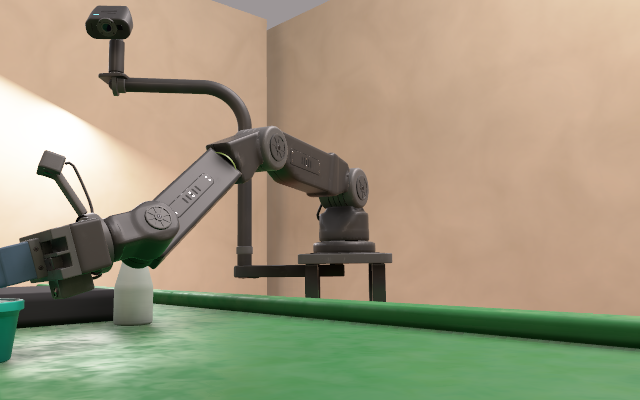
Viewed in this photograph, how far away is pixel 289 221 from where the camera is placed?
398.1 cm

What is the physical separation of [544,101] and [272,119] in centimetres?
203.5

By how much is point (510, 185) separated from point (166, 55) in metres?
2.152

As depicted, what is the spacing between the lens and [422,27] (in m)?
3.252

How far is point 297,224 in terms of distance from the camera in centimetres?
391.8

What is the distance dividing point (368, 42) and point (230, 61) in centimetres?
94.8

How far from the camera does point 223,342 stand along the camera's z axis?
0.687m

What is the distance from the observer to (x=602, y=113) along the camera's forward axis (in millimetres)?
2508

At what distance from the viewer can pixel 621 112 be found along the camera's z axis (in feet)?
8.045

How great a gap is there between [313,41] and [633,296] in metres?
2.502

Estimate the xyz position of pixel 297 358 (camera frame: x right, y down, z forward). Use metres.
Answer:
(-0.022, 0.154, 0.567)

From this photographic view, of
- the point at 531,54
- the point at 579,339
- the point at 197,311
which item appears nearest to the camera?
the point at 579,339

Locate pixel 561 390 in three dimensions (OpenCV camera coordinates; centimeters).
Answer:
(17.3, 13.6, 41.7)

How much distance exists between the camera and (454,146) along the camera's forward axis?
3.047 m

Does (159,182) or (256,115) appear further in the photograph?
(256,115)

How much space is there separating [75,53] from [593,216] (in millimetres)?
2730

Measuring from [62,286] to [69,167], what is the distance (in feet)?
8.886

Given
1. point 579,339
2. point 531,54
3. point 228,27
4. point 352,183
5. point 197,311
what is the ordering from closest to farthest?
point 579,339 → point 197,311 → point 352,183 → point 531,54 → point 228,27

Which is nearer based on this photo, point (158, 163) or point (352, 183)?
point (352, 183)

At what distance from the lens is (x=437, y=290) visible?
3067 millimetres

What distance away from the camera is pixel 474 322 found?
28.91 inches

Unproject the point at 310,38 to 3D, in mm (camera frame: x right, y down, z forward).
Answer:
(-64, -1092, 3943)

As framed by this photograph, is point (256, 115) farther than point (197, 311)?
Yes
